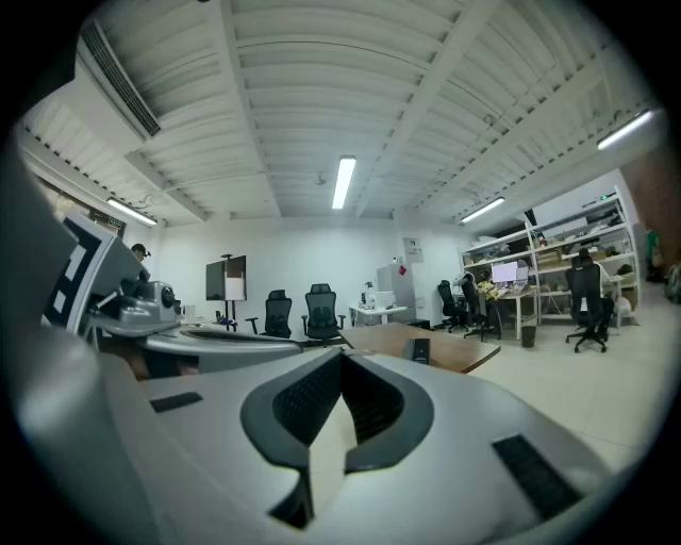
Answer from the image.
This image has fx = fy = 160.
Check: the surface at (196, 311) nearer than 1.4 metres to camera? True or false? false
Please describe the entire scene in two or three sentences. A grey gripper with dark, textured inner jaws fills the foreground, with other grey equipment and a black-and-white patterned marker on the left and a brown tabletop just beyond it. Behind these are several black office chairs, white desks, a dark screen on a stand, and white shelves loaded with assorted items on the right. The room has white walls, a pale floor and a white ribbed ceiling with bright strip lights, and the fisheye view is framed by dark corners.
Between the surface at (343, 219) and the surface at (388, 149), what's closest to the camera? Use a full sentence. In this photo, of the surface at (343, 219) and the surface at (388, 149), the one closer to the camera is the surface at (388, 149).
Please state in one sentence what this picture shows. The picture shows a wide-angle view of a white-walled office or workshop, seen from behind a grey gripper with black-edged jaws, with desks, office chairs and shelving in the background.
Let me know the depth of the point near (420, 349). Use a full sentence. The estimated depth of the point near (420, 349) from the camera is 0.56 metres.
Estimate depth: the surface at (315, 270). Use a full sentence. The surface at (315, 270) appears at a camera distance of 3.02 metres.
